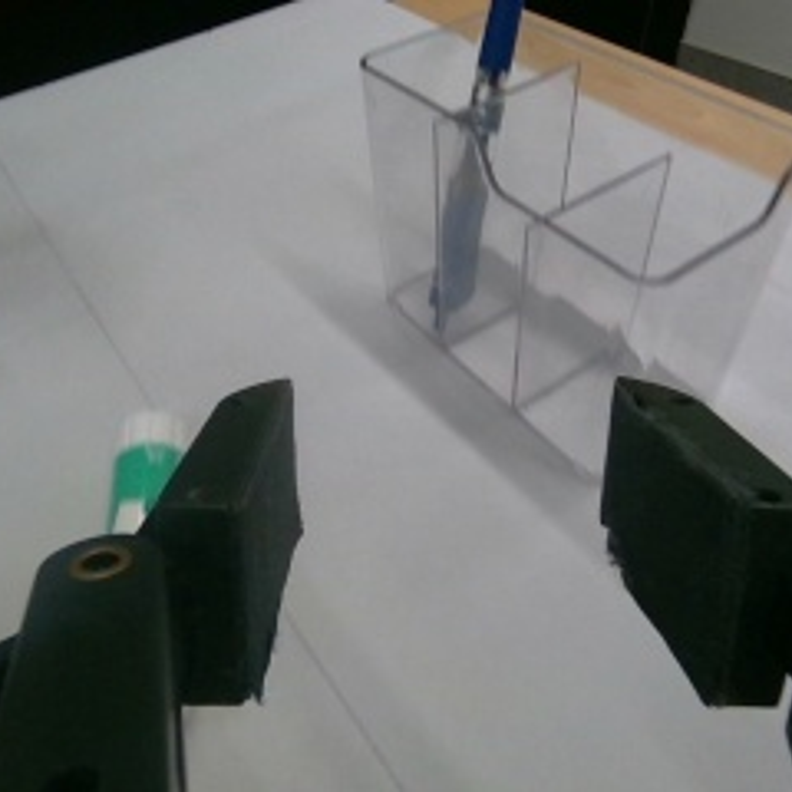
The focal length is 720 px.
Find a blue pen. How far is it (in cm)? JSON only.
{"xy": [463, 206], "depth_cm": 21.8}
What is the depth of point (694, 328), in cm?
19.7
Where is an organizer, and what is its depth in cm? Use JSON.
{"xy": [638, 176], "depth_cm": 21.4}
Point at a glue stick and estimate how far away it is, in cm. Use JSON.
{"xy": [153, 433], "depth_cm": 23.2}
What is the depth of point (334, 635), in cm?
20.8
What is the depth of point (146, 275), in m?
0.33
